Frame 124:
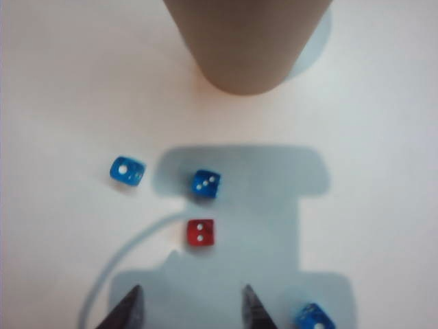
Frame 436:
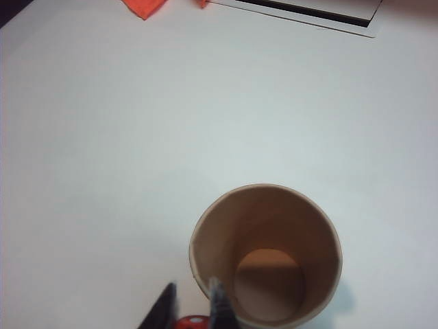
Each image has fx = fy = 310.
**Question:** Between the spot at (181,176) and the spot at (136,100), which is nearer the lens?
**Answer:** the spot at (181,176)

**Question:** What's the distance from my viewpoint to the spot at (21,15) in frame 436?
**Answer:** 0.52 m

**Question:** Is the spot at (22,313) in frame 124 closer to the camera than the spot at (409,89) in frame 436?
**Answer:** yes

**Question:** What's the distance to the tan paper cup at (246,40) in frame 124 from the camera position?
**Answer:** 0.10 m

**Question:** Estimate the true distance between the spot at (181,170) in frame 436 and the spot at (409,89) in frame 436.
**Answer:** 0.24 m

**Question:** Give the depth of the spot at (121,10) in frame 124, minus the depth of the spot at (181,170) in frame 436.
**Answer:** -0.13 m

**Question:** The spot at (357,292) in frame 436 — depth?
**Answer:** 0.23 m

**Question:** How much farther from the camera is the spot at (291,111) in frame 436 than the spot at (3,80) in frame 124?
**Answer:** 0.15 m

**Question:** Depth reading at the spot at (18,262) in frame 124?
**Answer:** 0.15 m

